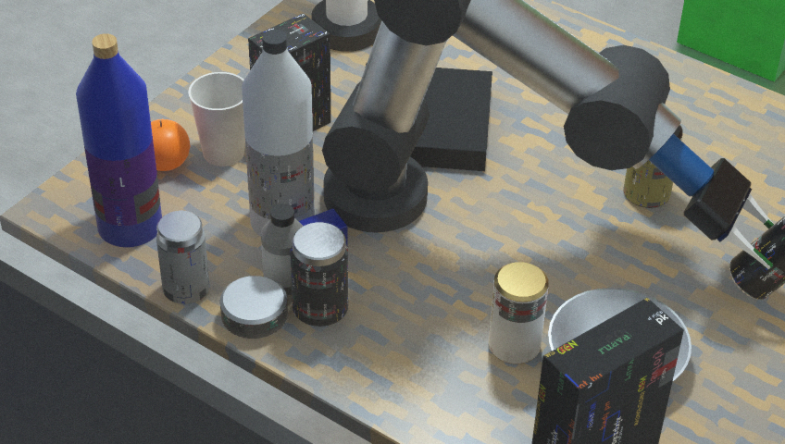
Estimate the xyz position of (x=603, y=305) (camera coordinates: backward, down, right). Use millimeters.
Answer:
(-1963, 107, 270)

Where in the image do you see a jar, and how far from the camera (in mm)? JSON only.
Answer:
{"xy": [182, 257], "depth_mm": 1910}

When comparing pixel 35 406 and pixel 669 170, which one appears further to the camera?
pixel 669 170

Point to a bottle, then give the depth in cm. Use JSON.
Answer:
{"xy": [278, 133], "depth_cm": 192.9}

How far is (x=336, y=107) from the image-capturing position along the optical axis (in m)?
2.27

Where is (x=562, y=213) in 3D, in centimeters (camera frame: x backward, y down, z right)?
(-211.2, -1.2, 23.5)

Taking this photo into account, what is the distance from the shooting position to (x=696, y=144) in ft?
7.29

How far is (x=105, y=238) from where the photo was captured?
2.05 meters

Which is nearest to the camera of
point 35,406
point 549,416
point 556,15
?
point 35,406

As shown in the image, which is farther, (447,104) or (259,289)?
(447,104)

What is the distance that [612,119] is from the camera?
1.88 metres

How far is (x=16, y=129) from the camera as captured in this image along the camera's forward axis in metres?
3.19

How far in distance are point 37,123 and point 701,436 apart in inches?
71.97

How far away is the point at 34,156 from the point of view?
3132 millimetres

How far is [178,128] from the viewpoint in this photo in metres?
2.13

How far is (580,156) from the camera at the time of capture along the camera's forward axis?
6.346 feet

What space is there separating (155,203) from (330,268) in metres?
0.29

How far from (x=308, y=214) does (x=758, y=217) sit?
59.0 centimetres

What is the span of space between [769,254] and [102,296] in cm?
138.4
